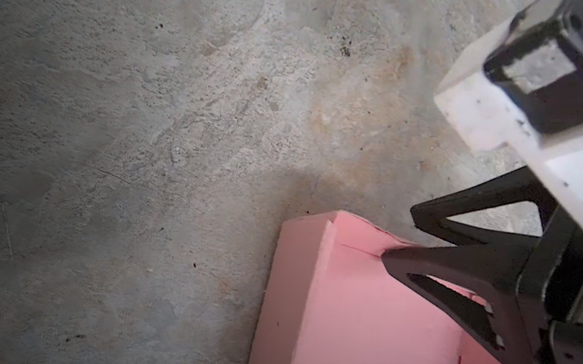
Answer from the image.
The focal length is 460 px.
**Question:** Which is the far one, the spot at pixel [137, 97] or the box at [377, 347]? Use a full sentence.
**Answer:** Out of the spot at pixel [137, 97] and the box at [377, 347], the one further from the camera is the box at [377, 347].

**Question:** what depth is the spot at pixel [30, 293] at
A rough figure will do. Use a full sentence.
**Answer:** The distance between the lens and the spot at pixel [30, 293] is 179 mm.

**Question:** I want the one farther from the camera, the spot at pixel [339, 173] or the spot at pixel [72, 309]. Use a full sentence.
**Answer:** Ranking the spot at pixel [339, 173] and the spot at pixel [72, 309] by depth, the farther comes out as the spot at pixel [339, 173].

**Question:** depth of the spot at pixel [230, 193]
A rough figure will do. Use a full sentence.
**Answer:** In this image, the depth of the spot at pixel [230, 193] is roughly 243 mm.

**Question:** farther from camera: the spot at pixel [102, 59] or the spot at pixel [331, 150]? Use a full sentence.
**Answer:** Between the spot at pixel [102, 59] and the spot at pixel [331, 150], the one lying at greater depth is the spot at pixel [331, 150].

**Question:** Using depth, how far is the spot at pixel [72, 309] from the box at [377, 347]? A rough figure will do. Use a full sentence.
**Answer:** The estimated distance from the box at [377, 347] to the spot at pixel [72, 309] is 177 mm.

